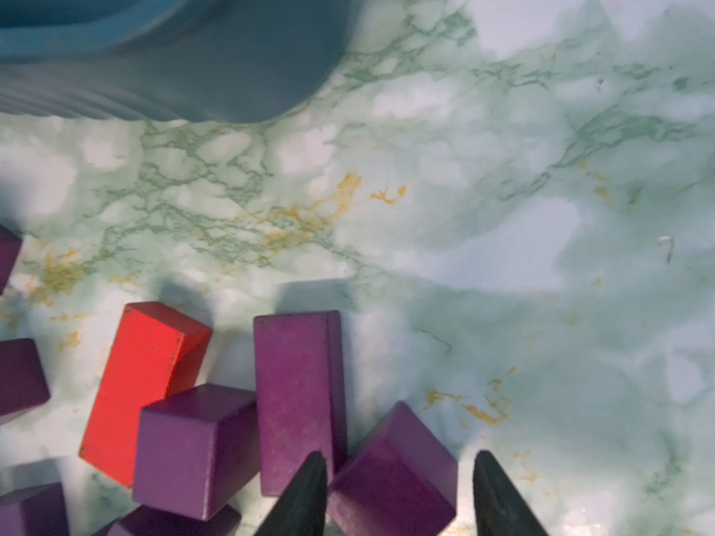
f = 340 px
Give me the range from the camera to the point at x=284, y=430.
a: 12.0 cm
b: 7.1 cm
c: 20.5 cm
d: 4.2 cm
a: 12.0 cm

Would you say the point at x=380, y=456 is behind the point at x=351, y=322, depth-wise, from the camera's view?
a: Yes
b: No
b: No

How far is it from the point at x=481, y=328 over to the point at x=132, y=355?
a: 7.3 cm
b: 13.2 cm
b: 13.2 cm

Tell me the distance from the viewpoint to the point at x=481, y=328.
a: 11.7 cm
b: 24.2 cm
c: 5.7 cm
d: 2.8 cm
a: 11.7 cm

